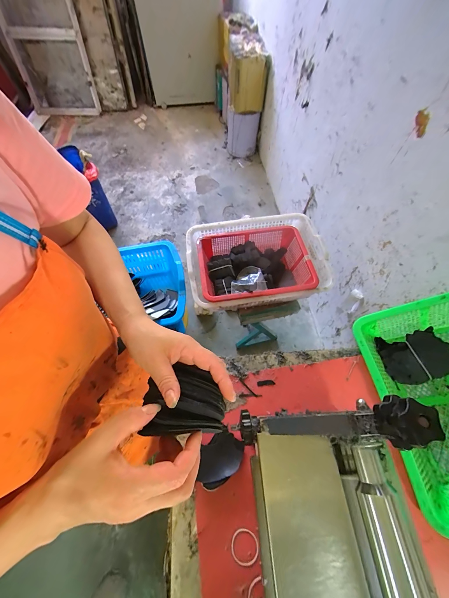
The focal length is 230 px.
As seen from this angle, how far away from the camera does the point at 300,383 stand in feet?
1.693

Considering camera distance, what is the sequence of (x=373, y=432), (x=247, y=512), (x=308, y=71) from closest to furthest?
1. (x=373, y=432)
2. (x=247, y=512)
3. (x=308, y=71)

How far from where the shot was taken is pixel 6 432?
15.8 cm

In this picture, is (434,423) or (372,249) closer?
(434,423)

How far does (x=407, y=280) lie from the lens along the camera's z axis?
0.664 m

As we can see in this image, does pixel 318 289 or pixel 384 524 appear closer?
pixel 384 524

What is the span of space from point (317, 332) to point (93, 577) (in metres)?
1.396

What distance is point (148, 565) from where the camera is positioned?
856 millimetres

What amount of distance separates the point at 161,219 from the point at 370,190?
4.540 ft

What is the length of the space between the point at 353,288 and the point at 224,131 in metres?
2.155

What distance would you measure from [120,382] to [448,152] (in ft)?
2.693

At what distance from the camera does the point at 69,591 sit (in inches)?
32.68

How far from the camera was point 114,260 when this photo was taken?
1.069ft

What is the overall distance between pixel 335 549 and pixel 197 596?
0.287 m

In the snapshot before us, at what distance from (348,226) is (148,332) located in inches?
36.76

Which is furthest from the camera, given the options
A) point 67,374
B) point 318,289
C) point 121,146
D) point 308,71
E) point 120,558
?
point 121,146

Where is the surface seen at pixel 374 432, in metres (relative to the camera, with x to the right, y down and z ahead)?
(0.152, 0.136, 0.231)

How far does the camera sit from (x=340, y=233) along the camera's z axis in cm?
97.2

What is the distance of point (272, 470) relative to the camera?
0.962ft

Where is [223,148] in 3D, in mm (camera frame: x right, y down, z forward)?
(-13, -1437, 2173)

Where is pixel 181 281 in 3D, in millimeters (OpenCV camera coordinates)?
(-171, -69, 902)

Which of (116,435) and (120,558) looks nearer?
(116,435)

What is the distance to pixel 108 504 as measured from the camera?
0.179 m
